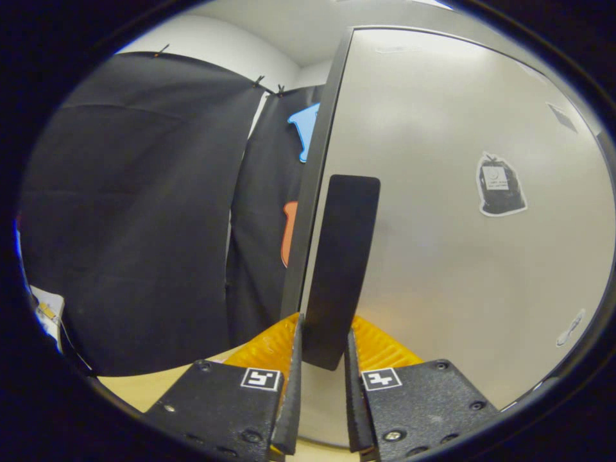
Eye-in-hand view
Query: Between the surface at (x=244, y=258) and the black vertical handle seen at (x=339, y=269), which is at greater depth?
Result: the surface at (x=244, y=258)
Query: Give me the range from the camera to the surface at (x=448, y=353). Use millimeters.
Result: ~102 millimeters
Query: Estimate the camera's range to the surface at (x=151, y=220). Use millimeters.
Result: ~489 millimeters
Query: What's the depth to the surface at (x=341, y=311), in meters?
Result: ~0.107 meters
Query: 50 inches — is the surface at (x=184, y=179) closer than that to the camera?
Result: yes
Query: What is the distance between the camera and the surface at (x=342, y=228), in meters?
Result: ~0.108 meters
